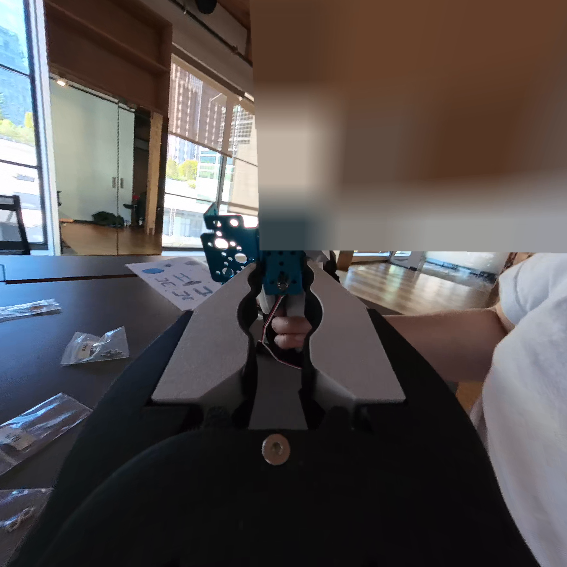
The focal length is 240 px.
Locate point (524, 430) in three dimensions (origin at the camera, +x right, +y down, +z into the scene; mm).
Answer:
(166, 101, 164)

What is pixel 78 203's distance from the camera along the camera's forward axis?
2332 millimetres

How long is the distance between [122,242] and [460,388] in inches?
125.21

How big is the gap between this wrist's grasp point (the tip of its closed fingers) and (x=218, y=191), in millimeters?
4316

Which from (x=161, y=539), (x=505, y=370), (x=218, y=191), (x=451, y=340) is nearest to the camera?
(x=161, y=539)

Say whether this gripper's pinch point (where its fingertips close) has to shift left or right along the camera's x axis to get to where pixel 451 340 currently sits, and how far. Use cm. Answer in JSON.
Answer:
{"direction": "right", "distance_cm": 22.3}

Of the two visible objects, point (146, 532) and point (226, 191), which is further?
point (226, 191)

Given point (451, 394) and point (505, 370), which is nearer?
point (451, 394)

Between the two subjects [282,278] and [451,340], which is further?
[451,340]

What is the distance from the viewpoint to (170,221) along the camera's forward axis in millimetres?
3630

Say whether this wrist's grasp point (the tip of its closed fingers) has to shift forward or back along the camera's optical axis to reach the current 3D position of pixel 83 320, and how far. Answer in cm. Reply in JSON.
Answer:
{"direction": "forward", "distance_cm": 17.8}

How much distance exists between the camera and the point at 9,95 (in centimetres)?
219.0

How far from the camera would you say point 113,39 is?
83.40 inches

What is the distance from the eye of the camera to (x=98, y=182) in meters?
2.378

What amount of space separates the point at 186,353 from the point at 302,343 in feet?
0.610

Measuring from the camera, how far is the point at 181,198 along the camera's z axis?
3628 mm

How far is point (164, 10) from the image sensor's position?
2.453 metres

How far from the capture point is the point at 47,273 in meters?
0.451

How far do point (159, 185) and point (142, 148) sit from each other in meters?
0.385

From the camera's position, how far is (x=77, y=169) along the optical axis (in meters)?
2.248

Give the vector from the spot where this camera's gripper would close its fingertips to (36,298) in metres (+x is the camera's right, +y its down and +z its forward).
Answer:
(-0.373, 0.037, 0.207)

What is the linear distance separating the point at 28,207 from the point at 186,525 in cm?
374.2

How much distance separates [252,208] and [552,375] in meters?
4.804

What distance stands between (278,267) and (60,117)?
3099 mm

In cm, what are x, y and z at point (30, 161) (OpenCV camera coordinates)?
(-256.8, -124.4, 241.8)

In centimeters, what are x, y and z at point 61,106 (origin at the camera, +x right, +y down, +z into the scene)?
(-192.4, -153.8, 206.2)

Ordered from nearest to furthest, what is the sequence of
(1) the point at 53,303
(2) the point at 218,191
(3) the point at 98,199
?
1. (1) the point at 53,303
2. (3) the point at 98,199
3. (2) the point at 218,191
